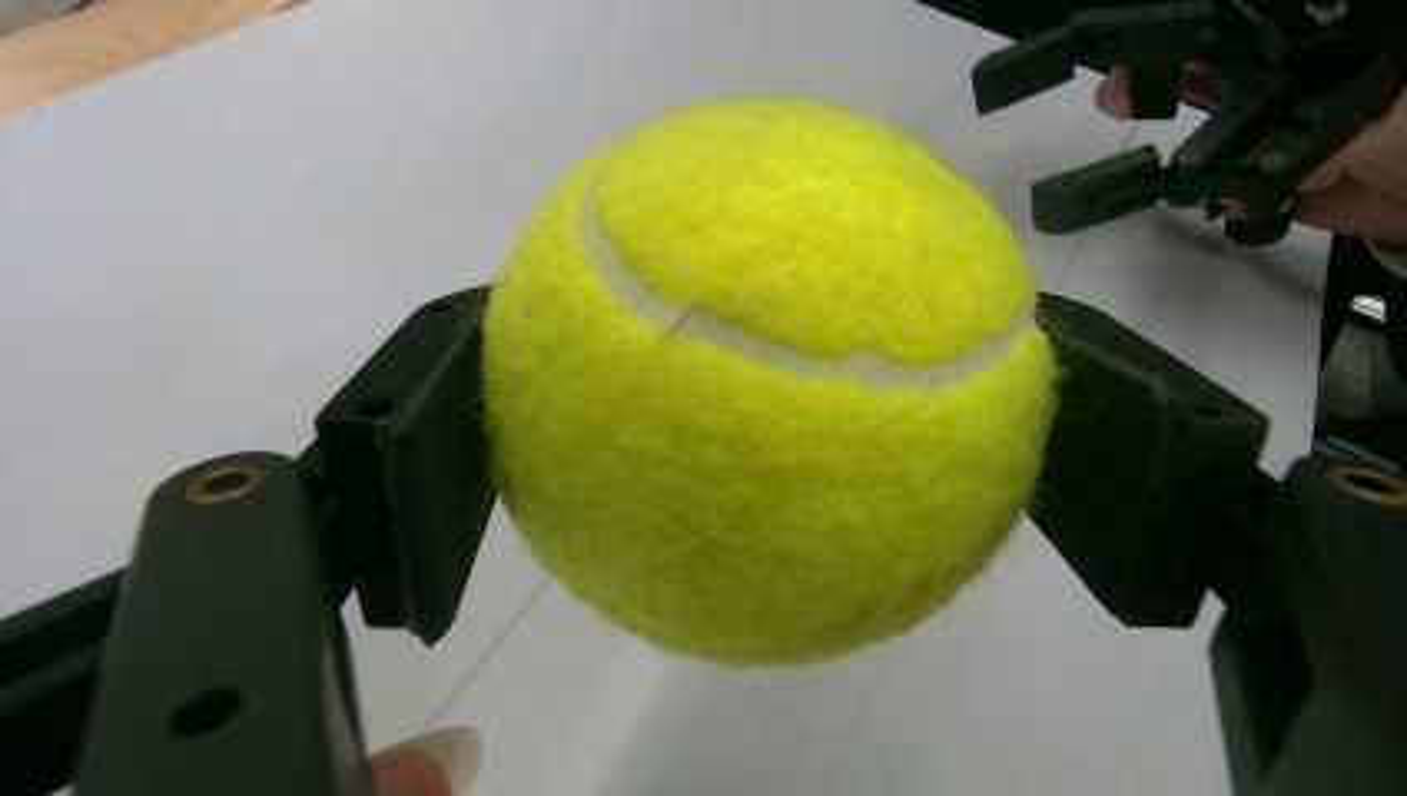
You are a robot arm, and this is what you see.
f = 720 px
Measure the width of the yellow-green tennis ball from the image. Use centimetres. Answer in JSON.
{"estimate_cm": 6.6}
